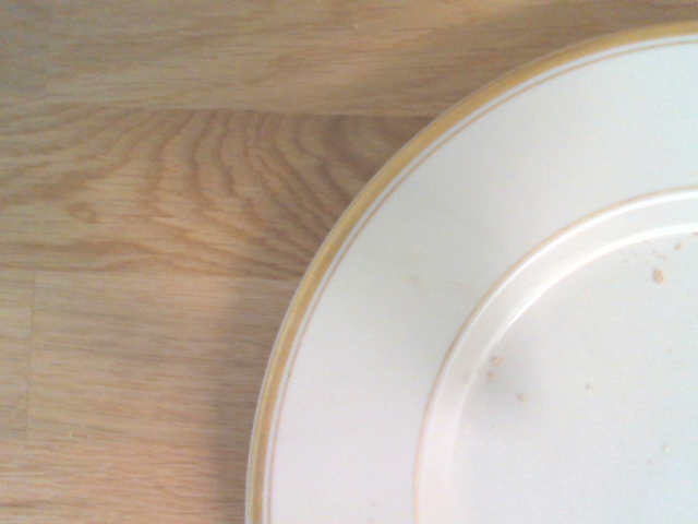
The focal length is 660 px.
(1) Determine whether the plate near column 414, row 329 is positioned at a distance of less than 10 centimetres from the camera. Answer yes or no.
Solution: No.
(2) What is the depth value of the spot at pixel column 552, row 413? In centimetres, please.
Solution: 17.3 centimetres.
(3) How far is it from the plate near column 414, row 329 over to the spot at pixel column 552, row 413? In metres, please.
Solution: 0.044 metres.
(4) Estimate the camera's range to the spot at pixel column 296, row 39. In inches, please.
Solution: 7.1 inches.
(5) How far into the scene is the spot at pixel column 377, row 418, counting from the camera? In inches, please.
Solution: 6.4 inches.
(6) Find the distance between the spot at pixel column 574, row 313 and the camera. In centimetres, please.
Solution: 17.3 centimetres.
